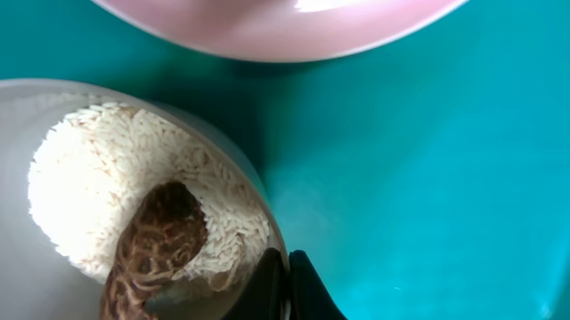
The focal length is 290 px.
Prompt: Where in the image can you see a brown scrap? If it isn't there, say "none".
Response: (160, 240)

Prompt: What's the distance from my viewpoint to pixel (184, 69) (cm)? Tell me briefly.
Response: Maybe 11.3 cm.

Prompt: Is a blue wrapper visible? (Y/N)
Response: N

Prompt: Check whether the distance from the camera to pixel (424, 187) exceeds 8 cm. (Y/N)
Response: Y

Prompt: Locate a bowl and estimate the distance from the camera (cm). If it isn't there, say "none".
Response: (21, 284), 11.4 cm

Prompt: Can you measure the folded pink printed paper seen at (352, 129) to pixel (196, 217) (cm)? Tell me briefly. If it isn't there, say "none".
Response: none

